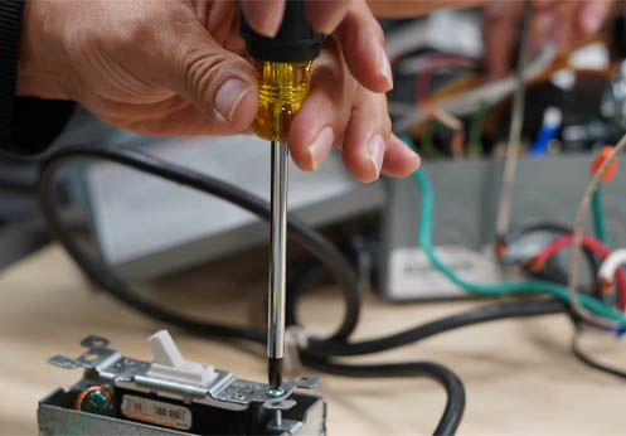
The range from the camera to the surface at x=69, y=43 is 537 millimeters.
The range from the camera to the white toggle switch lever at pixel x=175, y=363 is 475 millimeters.
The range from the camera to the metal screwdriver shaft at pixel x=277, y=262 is 452 millimeters.
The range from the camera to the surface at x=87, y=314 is 681 millimeters.
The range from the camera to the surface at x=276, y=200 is 444 millimeters.
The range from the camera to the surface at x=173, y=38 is 482 millimeters.
